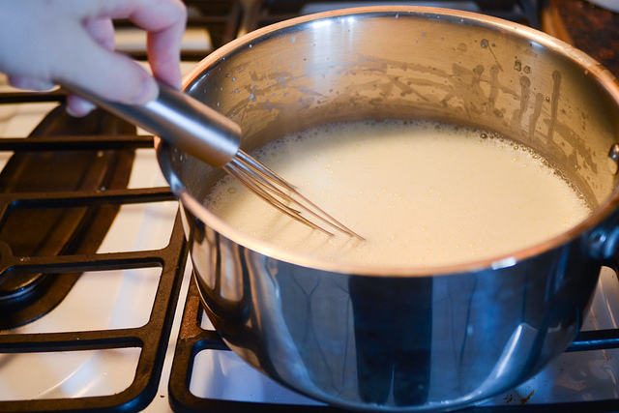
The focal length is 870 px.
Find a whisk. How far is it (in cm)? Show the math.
Location: (219, 150)
Opposite edges: (65, 83), (361, 237)
Size in the image = √((361 − 65)² + (237 − 83)²) = 334 px
Actual size ≈ 18.0 cm
Depth = focal length × actual size / size in the image = 870 × 18.0 / 334 = 46.9 cm
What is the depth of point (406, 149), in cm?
69.7
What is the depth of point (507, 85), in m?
0.635
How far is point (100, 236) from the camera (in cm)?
61.4
